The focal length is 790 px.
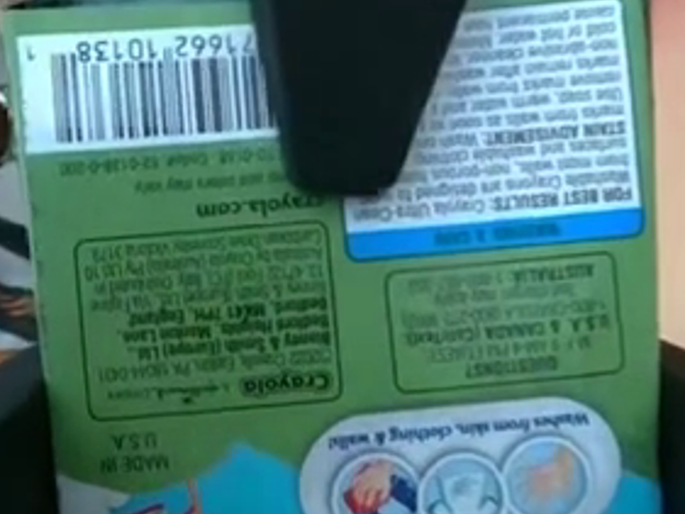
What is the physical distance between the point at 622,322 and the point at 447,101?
0.031 meters

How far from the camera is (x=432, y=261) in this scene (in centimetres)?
8.7

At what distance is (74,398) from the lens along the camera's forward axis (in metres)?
0.083

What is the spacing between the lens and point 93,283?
0.271ft

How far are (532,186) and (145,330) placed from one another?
4.5cm

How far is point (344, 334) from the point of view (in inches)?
3.39

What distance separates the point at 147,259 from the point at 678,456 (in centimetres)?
6.2

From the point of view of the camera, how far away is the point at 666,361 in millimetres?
96

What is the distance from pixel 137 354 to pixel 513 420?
0.041m

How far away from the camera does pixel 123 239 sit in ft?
0.272

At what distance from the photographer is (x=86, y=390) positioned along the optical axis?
0.272ft

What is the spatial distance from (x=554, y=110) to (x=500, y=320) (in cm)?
2.4

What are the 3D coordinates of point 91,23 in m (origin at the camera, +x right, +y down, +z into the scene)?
(-0.027, -0.025, 0.082)

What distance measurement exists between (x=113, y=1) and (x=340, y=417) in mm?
51

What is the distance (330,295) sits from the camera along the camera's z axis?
0.281 feet

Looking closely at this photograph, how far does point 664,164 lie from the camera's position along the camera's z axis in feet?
0.991

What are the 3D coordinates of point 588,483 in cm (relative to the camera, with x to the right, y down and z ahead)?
(2.7, 2.5, 9.1)

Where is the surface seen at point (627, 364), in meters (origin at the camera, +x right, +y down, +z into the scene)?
(0.031, 0.012, 0.090)
